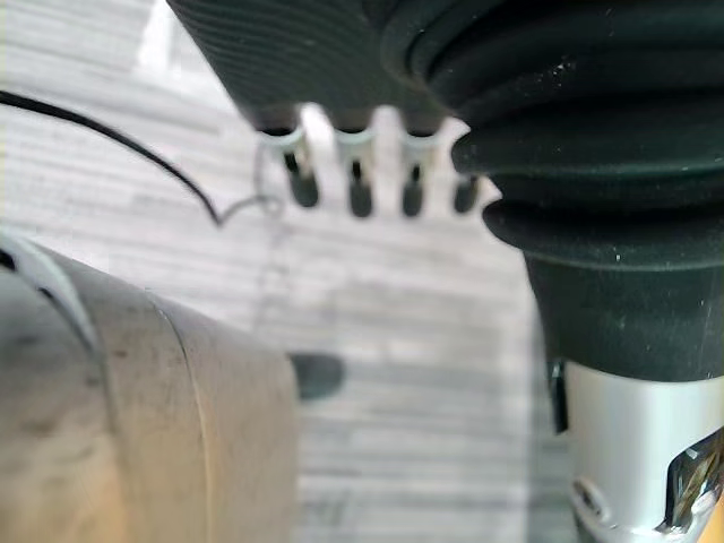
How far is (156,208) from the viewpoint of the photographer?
484mm

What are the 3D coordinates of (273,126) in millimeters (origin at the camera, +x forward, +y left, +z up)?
(115, 34, 53)

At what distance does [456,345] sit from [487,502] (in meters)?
0.225

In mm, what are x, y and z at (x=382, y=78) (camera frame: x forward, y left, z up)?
(85, -2, 51)

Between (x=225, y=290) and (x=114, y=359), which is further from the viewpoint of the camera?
(x=225, y=290)

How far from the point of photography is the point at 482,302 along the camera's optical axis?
576 mm

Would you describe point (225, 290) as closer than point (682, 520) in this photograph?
No

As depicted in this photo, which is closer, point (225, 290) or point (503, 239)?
point (503, 239)

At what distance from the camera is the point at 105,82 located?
506 millimetres

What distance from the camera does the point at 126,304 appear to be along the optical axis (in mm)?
104

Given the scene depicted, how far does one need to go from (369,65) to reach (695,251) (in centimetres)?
7.3

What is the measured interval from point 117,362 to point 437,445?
0.492m

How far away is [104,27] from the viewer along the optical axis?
1.719ft

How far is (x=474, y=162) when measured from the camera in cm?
7.1

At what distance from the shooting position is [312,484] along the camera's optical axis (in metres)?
0.452

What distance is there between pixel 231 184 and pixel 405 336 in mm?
352

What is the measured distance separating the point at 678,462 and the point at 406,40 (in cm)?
9.7

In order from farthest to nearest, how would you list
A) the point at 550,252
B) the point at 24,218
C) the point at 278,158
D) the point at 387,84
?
1. the point at 24,218
2. the point at 278,158
3. the point at 387,84
4. the point at 550,252

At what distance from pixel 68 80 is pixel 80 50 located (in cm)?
5.7

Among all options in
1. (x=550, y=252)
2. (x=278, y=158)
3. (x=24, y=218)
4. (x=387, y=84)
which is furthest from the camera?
(x=24, y=218)

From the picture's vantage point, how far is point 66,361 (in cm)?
7.9

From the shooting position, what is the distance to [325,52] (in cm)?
7.7

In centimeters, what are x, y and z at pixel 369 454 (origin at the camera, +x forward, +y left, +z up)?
(47.9, 0.7, -23.8)
